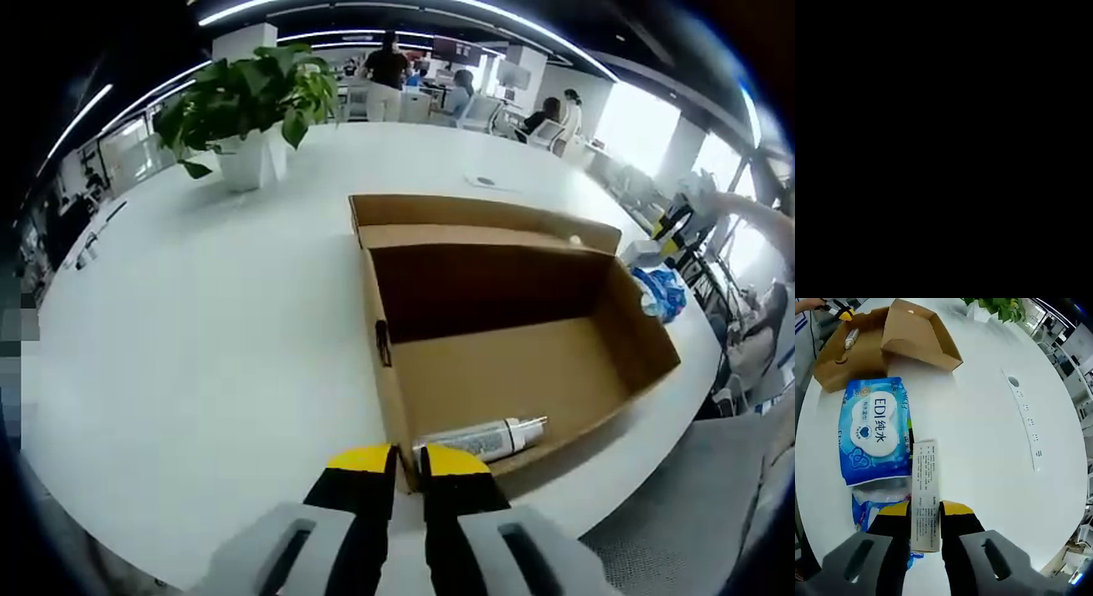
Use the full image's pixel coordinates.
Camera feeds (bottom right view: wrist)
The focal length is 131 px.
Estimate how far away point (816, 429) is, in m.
0.214
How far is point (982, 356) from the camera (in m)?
0.294
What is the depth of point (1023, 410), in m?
0.259
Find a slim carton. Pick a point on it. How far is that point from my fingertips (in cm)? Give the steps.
Where the fingertips would meet: at (936, 498), depth ≈ 12.8 cm
Slim carton: at (925, 490), depth ≈ 11.8 cm
Forward = object depth - fingertip depth = 11.8 - 12.8 = -1.0 cm
Right of the fingertips ≈ -1.1 cm
Down from the fingertips ≈ -1.2 cm
Total distance = sqrt(forward^2 + right^2 + down^2) = sqrt((-1.0)^2 + (-1.1)^2 + (-1.2)^2) = 1.9 cm
